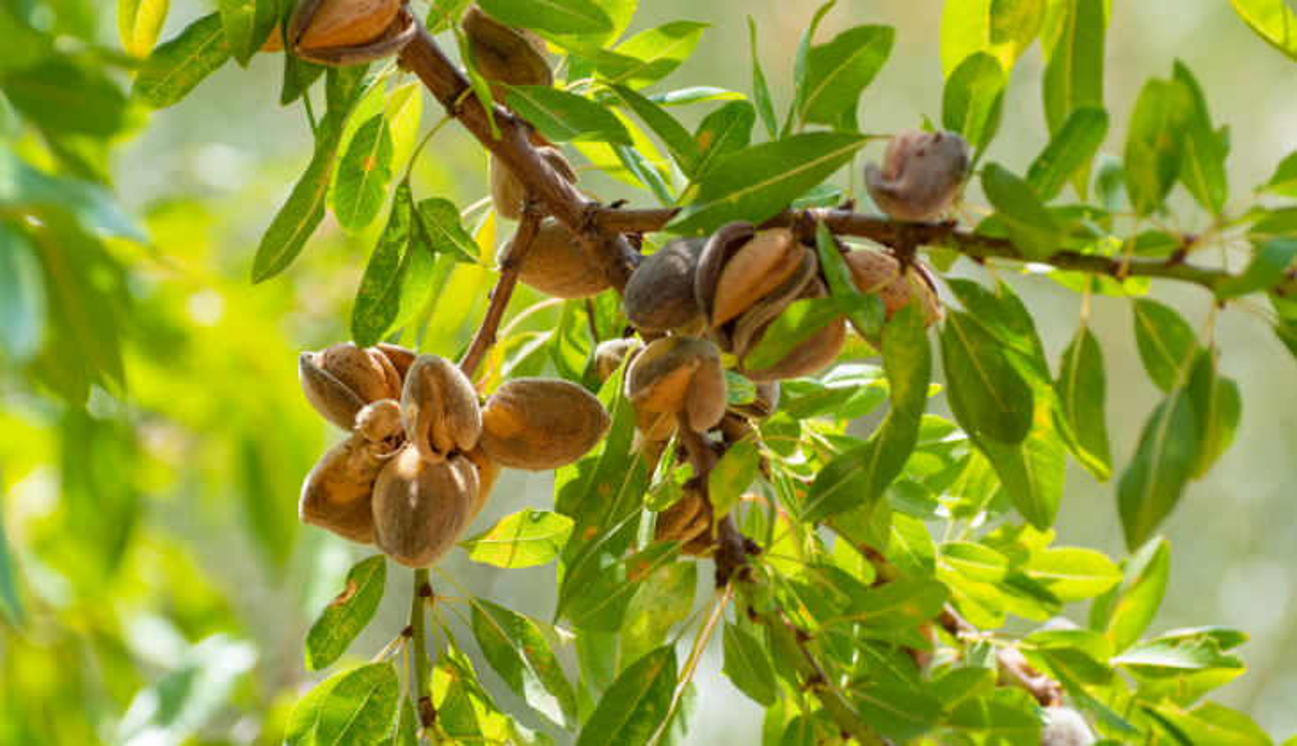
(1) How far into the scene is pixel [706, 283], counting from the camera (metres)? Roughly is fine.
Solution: 0.32 metres
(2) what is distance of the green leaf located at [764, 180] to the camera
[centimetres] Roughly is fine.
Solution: 32 centimetres
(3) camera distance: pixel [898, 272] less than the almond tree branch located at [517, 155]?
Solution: Yes
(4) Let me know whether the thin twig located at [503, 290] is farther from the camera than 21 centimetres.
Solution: Yes
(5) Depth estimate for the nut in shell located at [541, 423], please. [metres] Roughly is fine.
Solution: 0.36 metres
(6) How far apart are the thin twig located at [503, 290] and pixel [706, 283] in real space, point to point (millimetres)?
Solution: 90 millimetres
